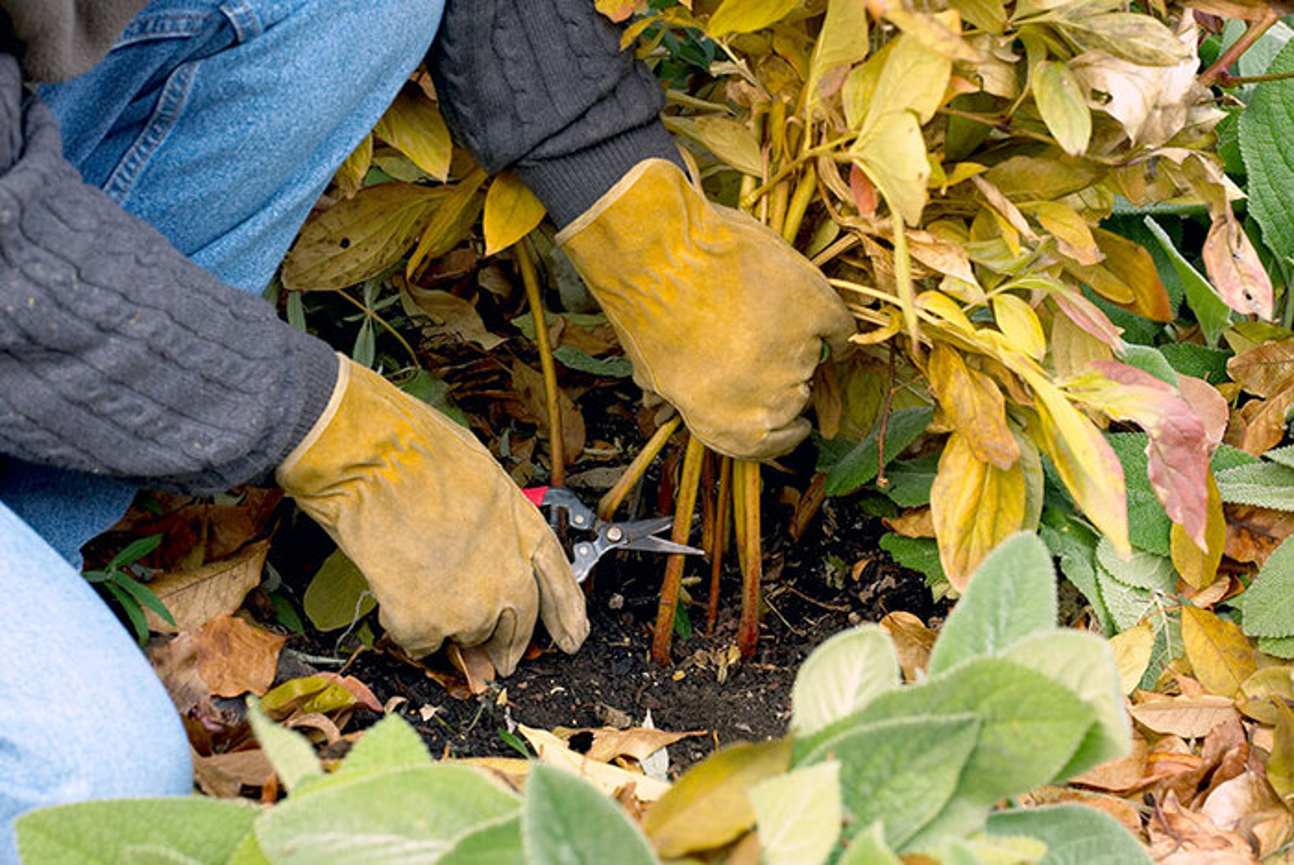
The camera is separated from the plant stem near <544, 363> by 121.8 cm.
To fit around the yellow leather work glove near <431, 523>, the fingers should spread 10.1 cm.
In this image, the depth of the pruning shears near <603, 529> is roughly 117.4 cm.
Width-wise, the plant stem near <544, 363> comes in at 0.8 cm.
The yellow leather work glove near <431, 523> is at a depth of 110.2 cm.
